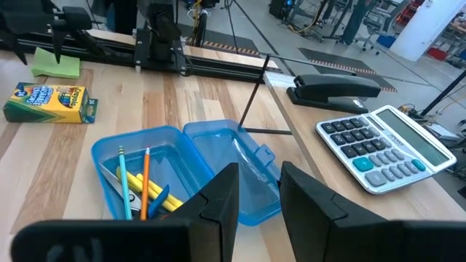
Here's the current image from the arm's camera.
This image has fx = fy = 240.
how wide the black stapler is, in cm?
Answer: 5.8 cm
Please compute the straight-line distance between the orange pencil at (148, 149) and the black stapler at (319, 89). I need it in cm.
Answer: 29.7 cm
